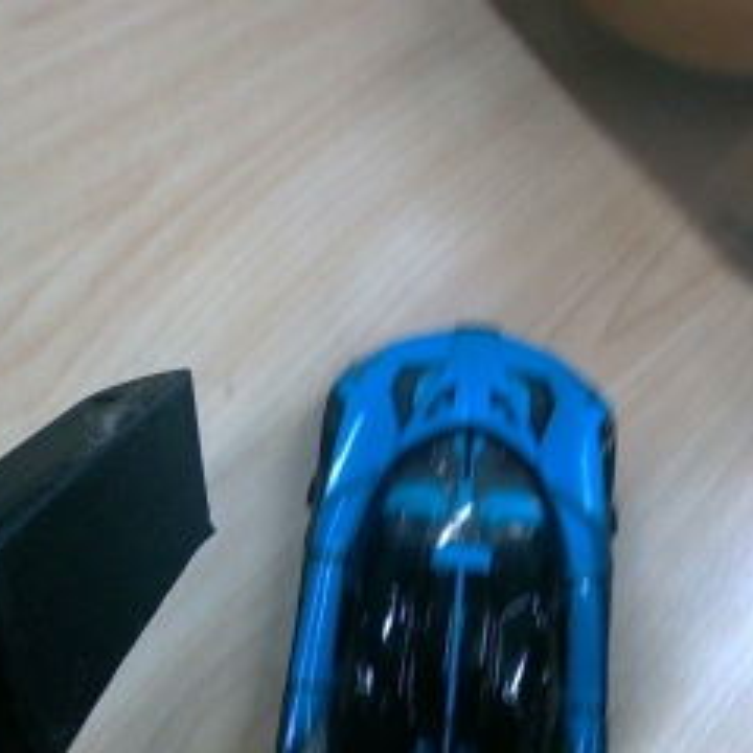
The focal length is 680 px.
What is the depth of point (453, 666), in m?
0.126
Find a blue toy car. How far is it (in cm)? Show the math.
Pixel: (456, 582)
Edges: (307, 536), (611, 549)
Size in pixels = sqrt((611 - 307)^2 + (549 - 536)^2) = 304 px
Real size: about 6.3 cm
Distance = focal length * real size / size in pixels = 680 * 6.3 / 304 = 14.1 cm
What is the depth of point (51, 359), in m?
0.183
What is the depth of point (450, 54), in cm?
23.9
